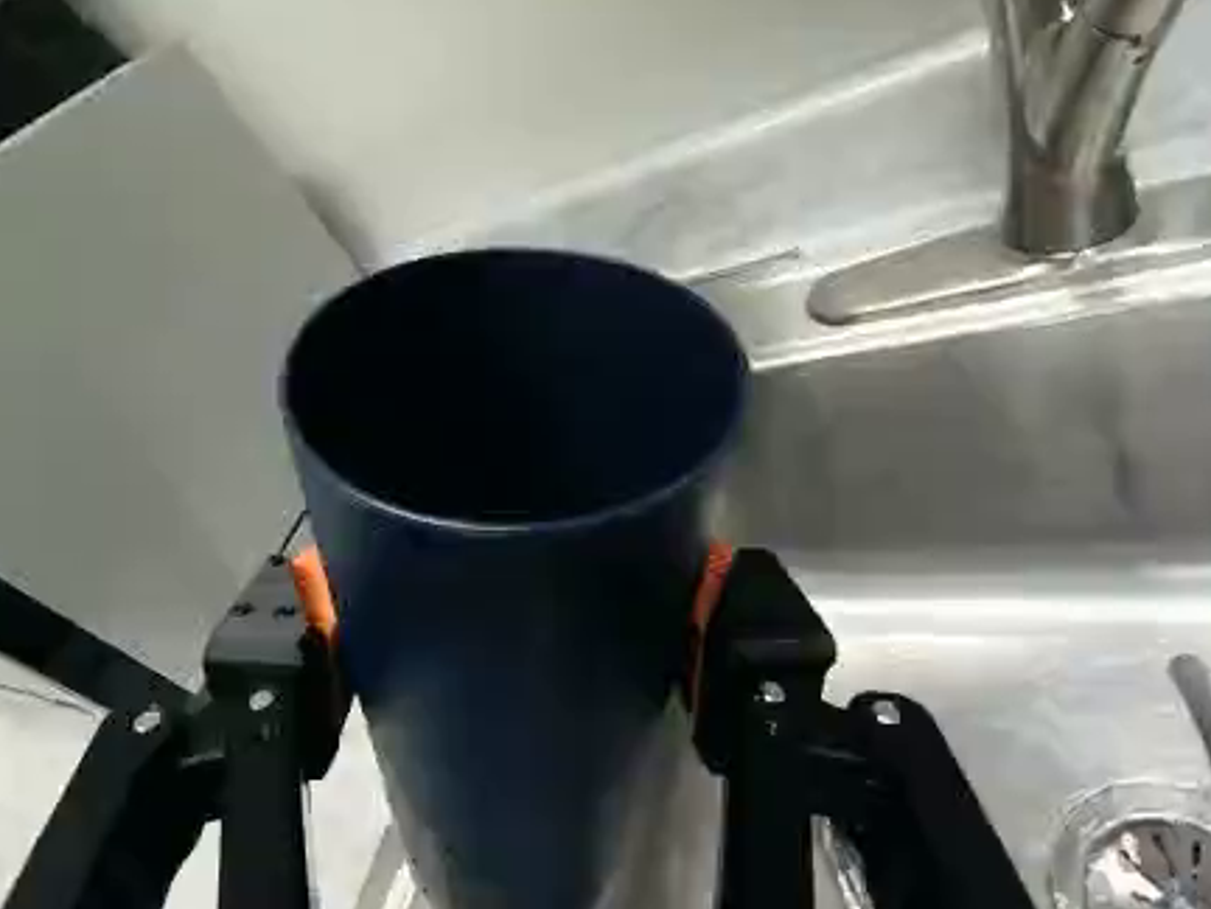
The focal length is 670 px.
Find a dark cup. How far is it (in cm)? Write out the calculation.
Pixel: (514, 419)
Endpoints: (406, 842), (545, 252)
Apparent size = sqrt((545 - 406)^2 + (842 - 252)^2) = 606 px
Real size: about 14.3 cm
Distance from the camera = focal length * real size / apparent size = 670 * 14.3 / 606 = 15.8 cm
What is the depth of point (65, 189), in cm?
39.2
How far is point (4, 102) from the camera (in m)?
0.396
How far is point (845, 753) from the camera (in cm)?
11.4
